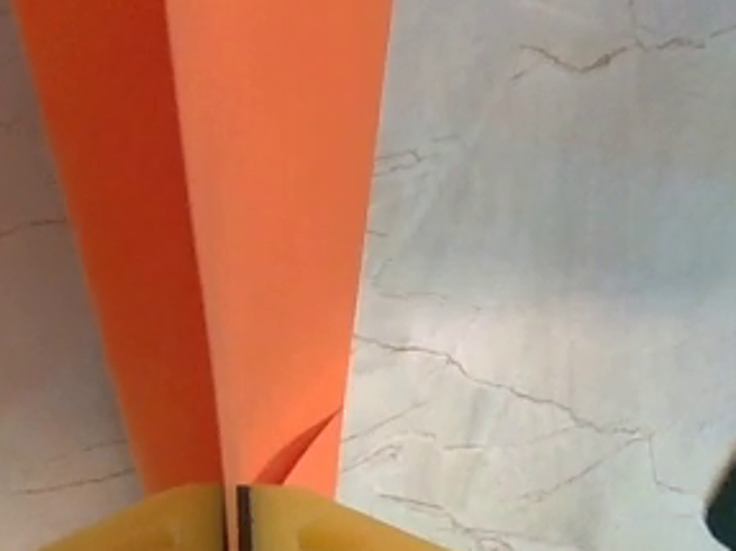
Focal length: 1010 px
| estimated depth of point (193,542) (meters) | 0.08 |
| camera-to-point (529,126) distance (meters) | 0.17 |
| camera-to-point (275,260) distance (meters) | 0.13 |
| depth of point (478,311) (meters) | 0.17 |
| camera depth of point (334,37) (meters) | 0.13 |
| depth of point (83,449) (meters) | 0.12 |
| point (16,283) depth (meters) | 0.11 |
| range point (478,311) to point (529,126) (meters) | 0.03 |
